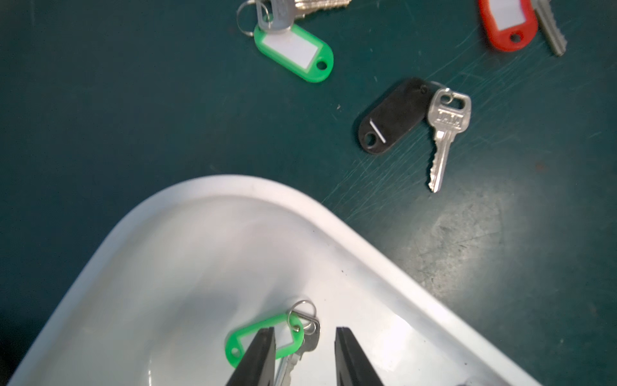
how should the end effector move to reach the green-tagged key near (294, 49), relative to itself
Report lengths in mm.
6 millimetres left / 106 millimetres up / 78 millimetres forward.

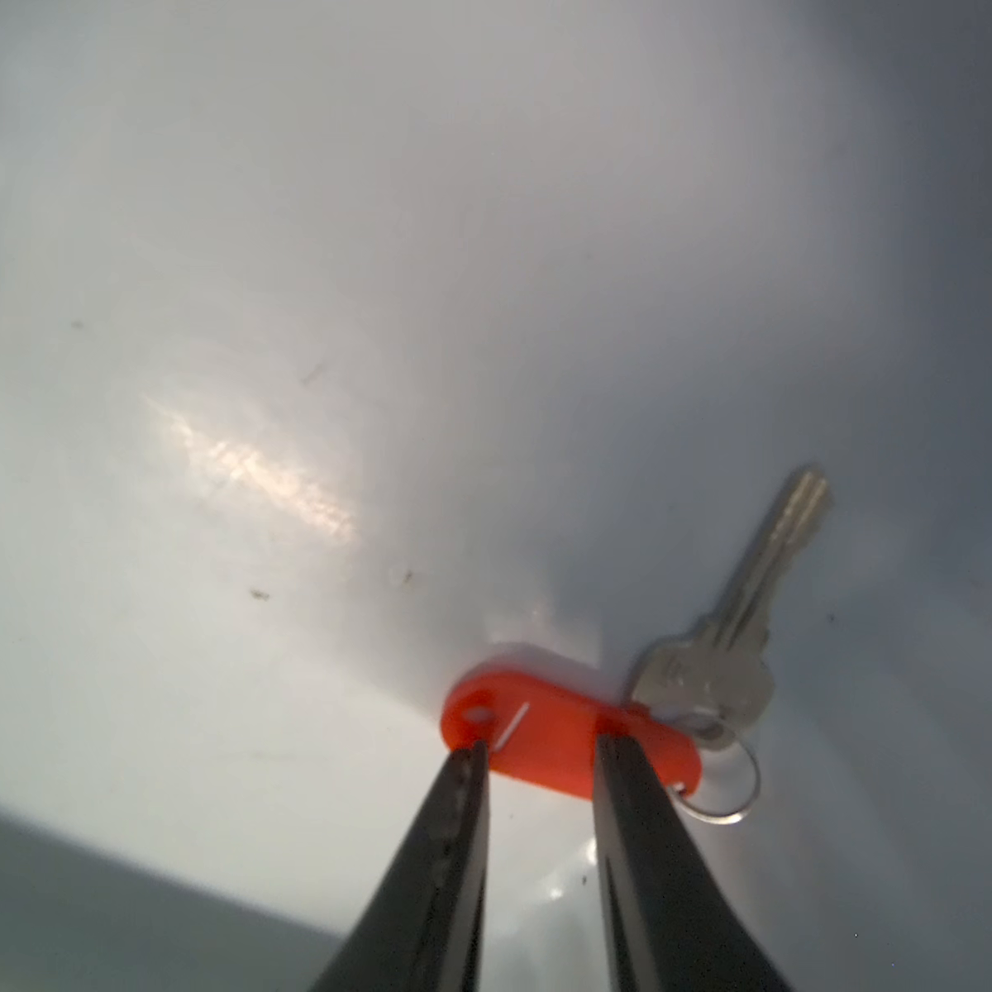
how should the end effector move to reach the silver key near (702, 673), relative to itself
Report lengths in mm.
24 millimetres right / 18 millimetres up / 8 millimetres forward.

